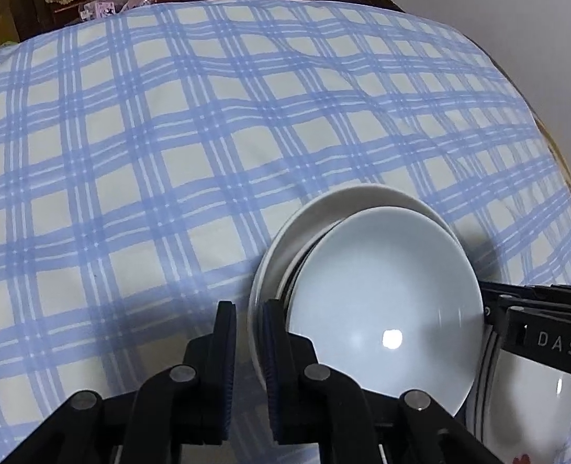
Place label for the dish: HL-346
From the camera, how far is pixel [160, 121]? A rough figure will do. approximately 21 cm
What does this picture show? Black gripper parts are close to some white dishes, which are on a cloth with a blue and white checked pattern.
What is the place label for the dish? The place label for the dish is HL-346.
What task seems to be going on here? The gripper seems to be handling or stacking white dishes.
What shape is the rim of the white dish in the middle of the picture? Its rim is round.
